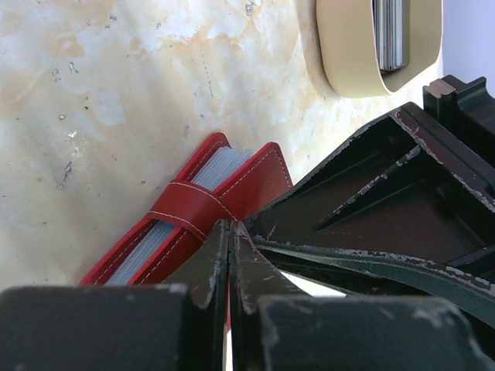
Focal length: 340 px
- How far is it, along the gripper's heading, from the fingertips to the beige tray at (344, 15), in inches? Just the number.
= 5.9
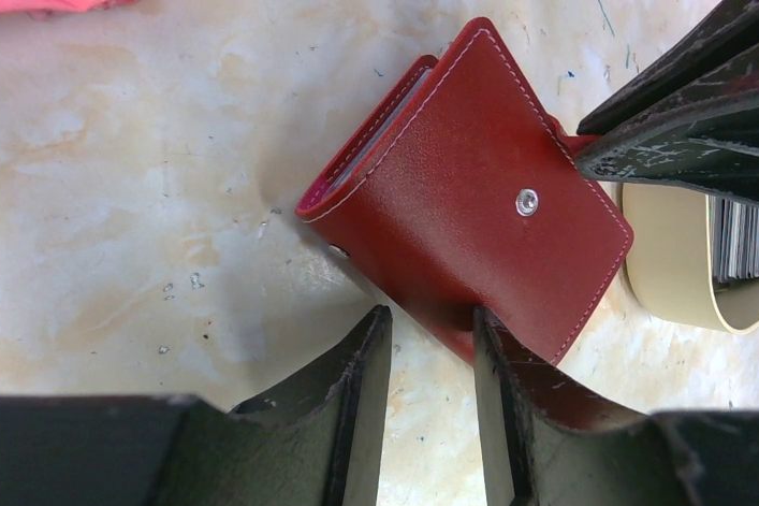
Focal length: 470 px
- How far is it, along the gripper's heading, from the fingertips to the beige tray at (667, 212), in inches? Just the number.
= 2.4
